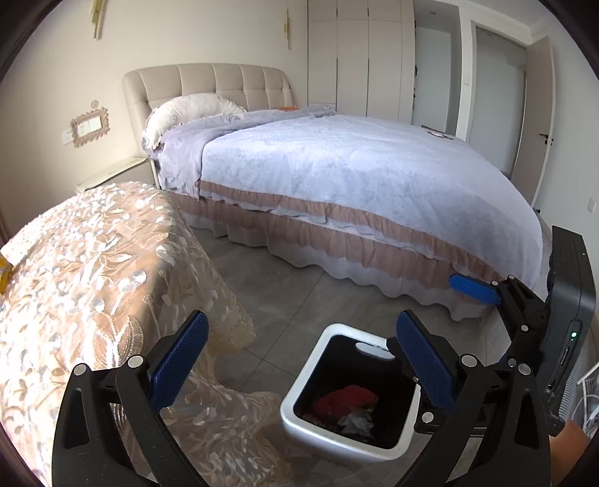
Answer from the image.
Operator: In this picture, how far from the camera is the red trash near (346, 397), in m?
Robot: The scene depth at the red trash near (346, 397) is 0.450 m.
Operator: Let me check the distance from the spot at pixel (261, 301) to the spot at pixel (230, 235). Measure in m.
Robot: The distance separating the spot at pixel (261, 301) and the spot at pixel (230, 235) is roughly 0.411 m.
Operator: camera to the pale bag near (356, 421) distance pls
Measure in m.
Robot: In camera coordinates, the pale bag near (356, 421) has a depth of 0.400 m.
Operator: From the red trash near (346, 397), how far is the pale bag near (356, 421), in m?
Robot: Between the red trash near (346, 397) and the pale bag near (356, 421), the distance is 0.067 m.
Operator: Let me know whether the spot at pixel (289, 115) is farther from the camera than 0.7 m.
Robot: Yes
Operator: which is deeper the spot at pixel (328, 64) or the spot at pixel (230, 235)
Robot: Between the spot at pixel (328, 64) and the spot at pixel (230, 235), the one lying at greater depth is the spot at pixel (328, 64).
